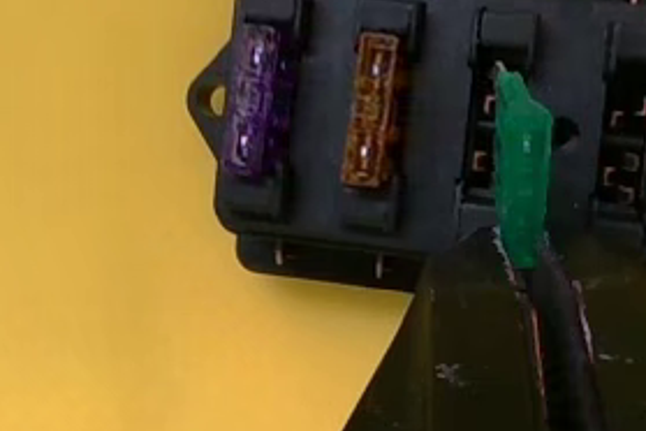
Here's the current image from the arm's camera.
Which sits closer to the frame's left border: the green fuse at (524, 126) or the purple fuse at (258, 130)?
the purple fuse
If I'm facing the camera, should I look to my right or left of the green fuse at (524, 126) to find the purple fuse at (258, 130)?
right
